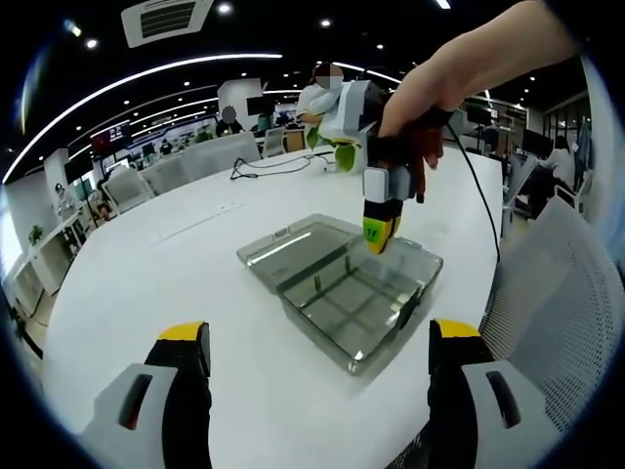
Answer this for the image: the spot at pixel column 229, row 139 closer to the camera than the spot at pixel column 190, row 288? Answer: No.
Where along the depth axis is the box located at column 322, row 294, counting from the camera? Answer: 9.6 inches.
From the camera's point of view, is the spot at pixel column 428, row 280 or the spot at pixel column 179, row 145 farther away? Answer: The spot at pixel column 179, row 145.
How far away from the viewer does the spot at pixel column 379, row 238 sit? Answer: 8.1 inches.
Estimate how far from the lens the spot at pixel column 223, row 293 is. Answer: 10.0 inches.
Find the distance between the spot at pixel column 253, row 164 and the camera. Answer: 39.8 inches.
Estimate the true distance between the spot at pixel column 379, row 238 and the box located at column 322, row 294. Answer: 3.9 inches.
